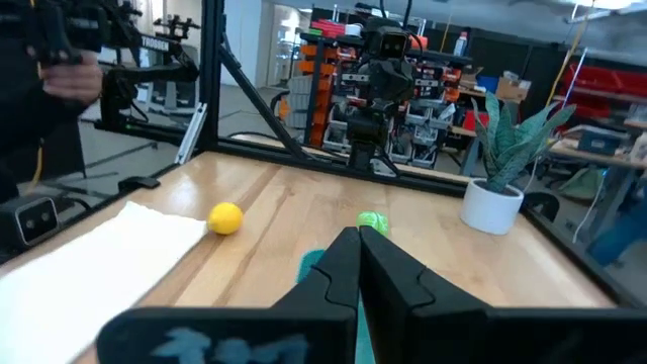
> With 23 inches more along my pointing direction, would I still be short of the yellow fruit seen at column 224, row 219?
nope
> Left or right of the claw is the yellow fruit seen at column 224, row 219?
Horizontally, the yellow fruit seen at column 224, row 219 is offset from the gripper to the left.
